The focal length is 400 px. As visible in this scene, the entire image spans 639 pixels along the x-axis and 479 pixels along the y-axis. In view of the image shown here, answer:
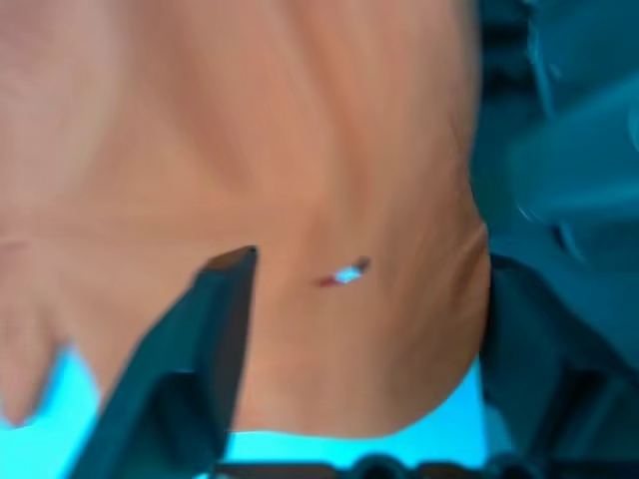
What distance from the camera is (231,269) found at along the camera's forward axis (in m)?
0.082

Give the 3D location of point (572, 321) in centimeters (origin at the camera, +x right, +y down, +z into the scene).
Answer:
(4.4, 1.4, 6.9)

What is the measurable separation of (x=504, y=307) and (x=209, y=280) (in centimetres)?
6.0

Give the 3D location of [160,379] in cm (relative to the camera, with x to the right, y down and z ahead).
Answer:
(-2.5, 2.2, 6.1)

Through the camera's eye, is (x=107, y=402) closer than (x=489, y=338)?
Yes

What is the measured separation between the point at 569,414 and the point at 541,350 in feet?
0.036

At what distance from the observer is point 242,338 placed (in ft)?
0.286

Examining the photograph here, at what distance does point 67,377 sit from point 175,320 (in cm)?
20.6

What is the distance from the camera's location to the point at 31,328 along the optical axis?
0.225 metres

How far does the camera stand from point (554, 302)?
72 mm

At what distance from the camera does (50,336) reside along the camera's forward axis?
0.224 meters

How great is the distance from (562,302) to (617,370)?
16mm

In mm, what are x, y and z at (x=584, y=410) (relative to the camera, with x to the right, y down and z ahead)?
(43, 28, 63)

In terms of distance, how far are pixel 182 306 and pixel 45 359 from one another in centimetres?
21.1

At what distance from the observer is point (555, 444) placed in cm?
6.9

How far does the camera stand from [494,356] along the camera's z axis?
8.4 centimetres

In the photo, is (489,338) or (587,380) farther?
(489,338)

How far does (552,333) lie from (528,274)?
1.6cm

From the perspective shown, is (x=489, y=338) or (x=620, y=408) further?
(x=489, y=338)

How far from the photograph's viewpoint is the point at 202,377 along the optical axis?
2.51 inches

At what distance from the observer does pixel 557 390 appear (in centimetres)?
6.5
